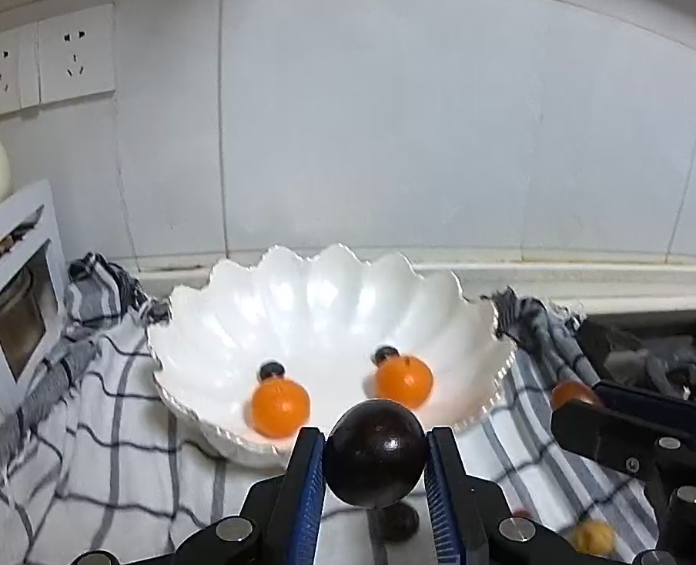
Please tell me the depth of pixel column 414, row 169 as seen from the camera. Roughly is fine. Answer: Roughly 484 millimetres
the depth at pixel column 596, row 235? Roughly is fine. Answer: Roughly 546 millimetres
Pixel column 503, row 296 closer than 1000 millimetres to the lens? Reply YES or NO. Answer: YES
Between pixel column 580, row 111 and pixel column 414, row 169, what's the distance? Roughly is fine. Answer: Roughly 208 millimetres
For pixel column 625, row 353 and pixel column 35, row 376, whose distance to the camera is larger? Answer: Pixel column 625, row 353
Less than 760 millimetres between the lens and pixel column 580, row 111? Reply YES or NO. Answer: YES
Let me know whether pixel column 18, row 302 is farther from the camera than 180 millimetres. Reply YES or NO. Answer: YES
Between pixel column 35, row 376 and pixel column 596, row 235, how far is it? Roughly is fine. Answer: Roughly 643 millimetres
